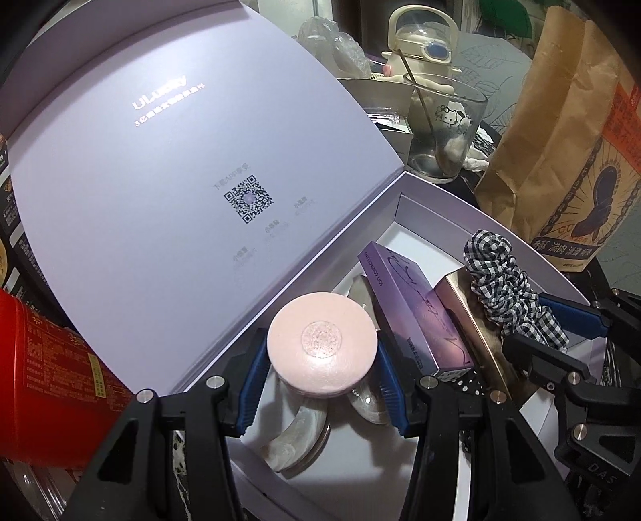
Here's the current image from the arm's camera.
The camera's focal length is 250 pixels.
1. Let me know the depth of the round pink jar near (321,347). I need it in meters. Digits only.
0.102
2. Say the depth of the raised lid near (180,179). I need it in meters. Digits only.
0.098
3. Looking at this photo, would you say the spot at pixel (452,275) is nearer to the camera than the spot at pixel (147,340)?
no
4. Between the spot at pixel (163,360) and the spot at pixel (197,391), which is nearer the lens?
spot at pixel (197,391)
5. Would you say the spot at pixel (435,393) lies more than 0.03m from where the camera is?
yes
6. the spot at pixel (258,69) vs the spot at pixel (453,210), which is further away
spot at pixel (453,210)
